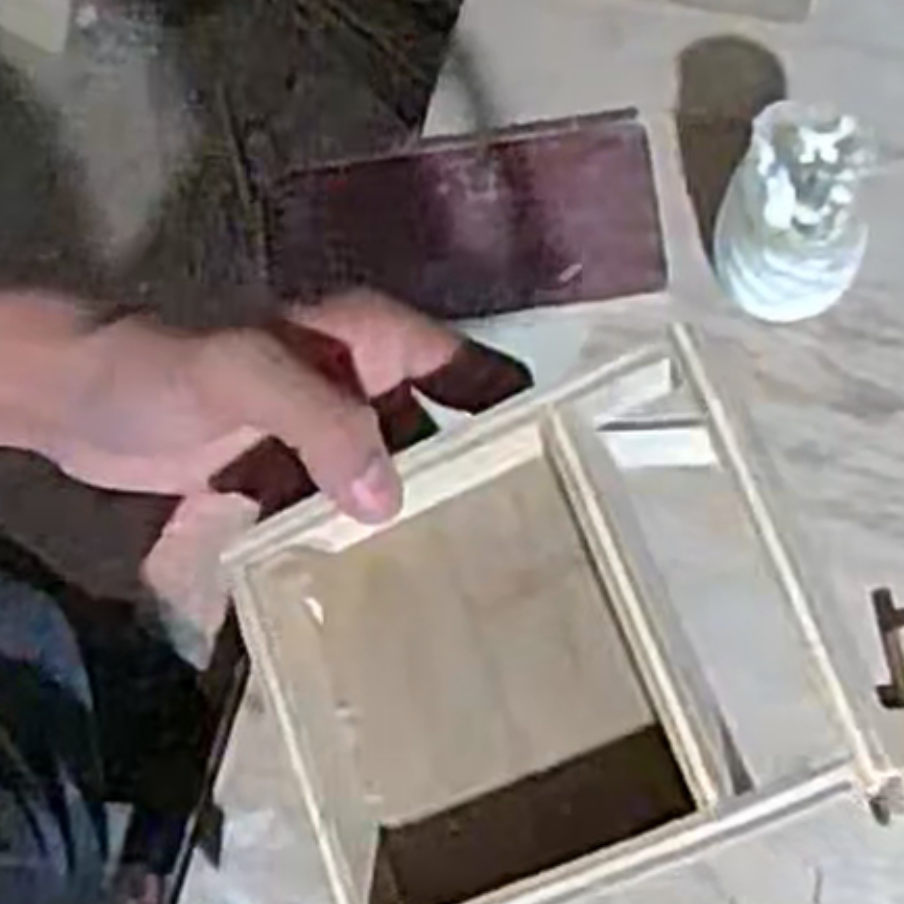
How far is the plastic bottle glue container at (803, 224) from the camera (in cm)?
70.9
